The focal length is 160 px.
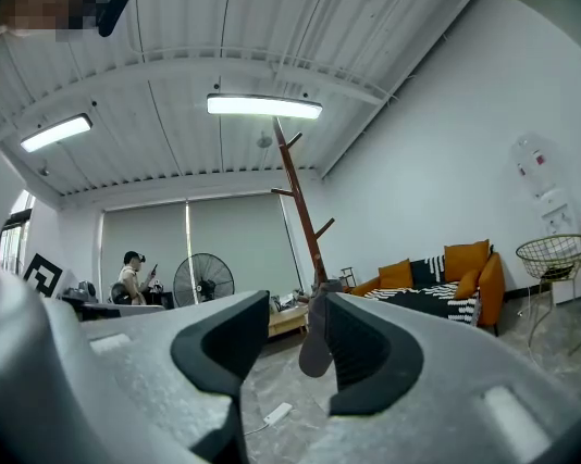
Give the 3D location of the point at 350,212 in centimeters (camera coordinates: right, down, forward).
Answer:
(108.9, -34.3, 283.0)

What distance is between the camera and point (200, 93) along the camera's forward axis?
1.250 m

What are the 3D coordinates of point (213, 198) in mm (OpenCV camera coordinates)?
(-1394, -591, 2789)

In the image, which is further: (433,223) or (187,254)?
(187,254)

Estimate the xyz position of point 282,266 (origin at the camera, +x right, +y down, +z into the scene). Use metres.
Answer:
(-0.142, 0.604, 2.832)

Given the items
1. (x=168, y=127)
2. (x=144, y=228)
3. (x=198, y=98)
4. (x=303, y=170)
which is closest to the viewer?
(x=198, y=98)

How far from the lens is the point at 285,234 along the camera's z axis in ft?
9.888

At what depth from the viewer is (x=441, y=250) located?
4.845ft

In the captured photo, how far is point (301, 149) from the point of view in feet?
8.450

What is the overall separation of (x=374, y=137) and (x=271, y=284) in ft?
9.275

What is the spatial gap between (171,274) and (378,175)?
352.9 centimetres

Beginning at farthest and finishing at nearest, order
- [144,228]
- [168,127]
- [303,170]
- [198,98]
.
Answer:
[303,170] → [144,228] → [168,127] → [198,98]

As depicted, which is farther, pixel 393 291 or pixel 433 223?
pixel 393 291

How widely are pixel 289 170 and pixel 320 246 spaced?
7.974 feet

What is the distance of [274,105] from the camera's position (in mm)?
1293

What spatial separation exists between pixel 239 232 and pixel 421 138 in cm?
297.7

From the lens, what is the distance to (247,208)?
9.674 ft

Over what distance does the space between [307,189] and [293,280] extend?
1757mm

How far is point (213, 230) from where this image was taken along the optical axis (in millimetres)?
2685

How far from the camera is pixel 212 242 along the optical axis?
2.629 metres

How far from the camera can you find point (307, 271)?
2.713m

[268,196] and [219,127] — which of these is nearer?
[219,127]

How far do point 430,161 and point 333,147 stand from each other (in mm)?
1659
